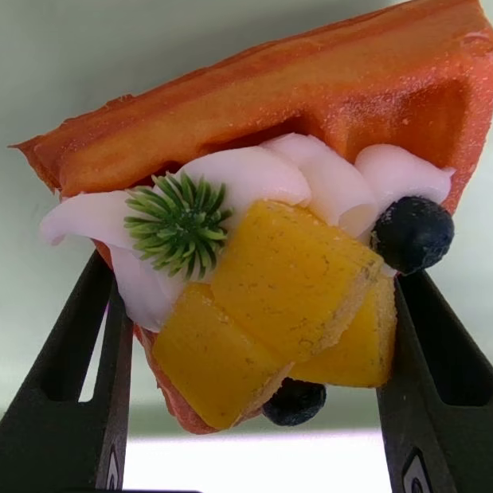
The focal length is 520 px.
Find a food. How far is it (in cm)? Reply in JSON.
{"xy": [328, 127], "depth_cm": 9.5}
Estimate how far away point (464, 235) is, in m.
0.148
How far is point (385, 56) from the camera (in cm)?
9.0
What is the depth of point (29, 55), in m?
0.122
